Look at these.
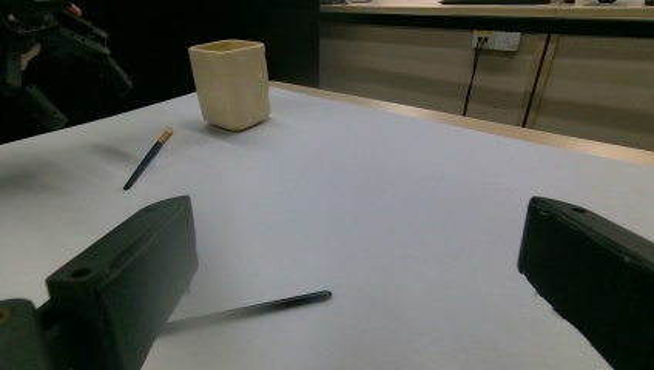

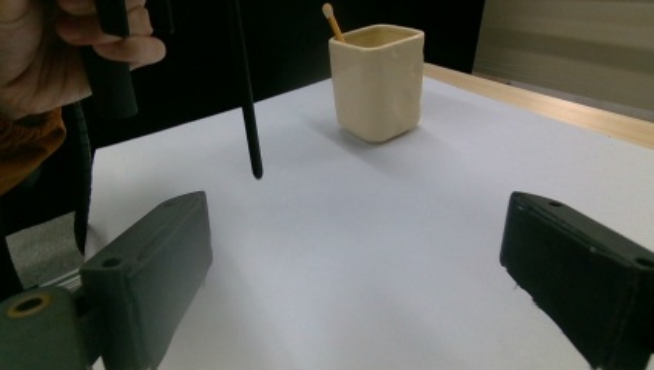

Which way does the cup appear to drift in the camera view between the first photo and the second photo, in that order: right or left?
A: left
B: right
B
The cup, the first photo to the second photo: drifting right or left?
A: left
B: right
B
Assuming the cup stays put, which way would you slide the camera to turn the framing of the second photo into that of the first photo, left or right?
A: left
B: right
B
